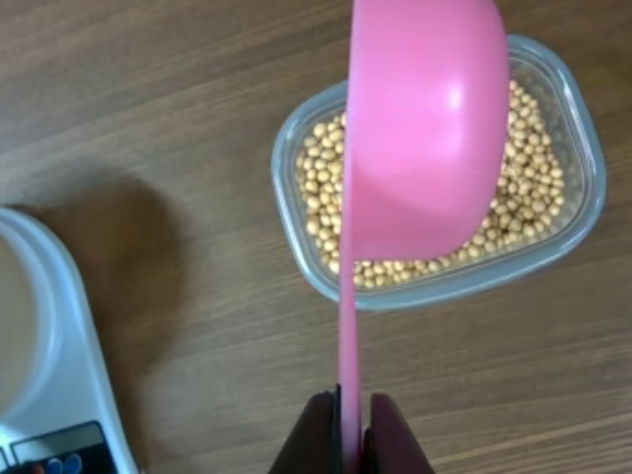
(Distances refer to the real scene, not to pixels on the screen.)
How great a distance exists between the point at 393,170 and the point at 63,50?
1.288 ft

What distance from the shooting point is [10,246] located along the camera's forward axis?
0.371 metres

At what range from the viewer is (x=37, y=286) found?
14.95 inches

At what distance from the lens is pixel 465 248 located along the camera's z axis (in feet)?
1.033

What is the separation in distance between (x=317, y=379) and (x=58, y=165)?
232 millimetres

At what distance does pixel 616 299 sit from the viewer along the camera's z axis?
1.120ft

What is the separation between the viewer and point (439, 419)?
36.6 centimetres

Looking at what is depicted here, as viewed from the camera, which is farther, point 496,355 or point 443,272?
point 496,355

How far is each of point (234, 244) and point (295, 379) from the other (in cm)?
9.5

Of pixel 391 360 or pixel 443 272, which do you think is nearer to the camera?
pixel 443 272

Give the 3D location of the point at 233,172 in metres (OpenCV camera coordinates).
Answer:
(-0.054, -0.043, 0.396)

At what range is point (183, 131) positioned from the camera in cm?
40.4

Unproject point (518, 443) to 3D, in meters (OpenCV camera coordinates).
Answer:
(0.121, 0.123, 0.355)

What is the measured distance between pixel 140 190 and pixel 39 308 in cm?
9.6

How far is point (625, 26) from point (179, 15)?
287 millimetres

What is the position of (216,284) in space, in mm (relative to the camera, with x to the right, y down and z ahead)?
(-64, 31, 398)

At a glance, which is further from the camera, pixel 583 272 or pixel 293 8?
pixel 293 8

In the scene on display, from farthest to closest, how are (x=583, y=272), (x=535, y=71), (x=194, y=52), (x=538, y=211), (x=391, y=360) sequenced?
(x=194, y=52) > (x=391, y=360) > (x=583, y=272) > (x=538, y=211) > (x=535, y=71)

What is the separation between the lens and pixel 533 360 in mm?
353

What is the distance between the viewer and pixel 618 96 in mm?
340

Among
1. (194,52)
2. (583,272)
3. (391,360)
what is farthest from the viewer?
(194,52)

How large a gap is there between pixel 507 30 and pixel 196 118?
8.22 inches

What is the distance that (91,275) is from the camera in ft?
1.373
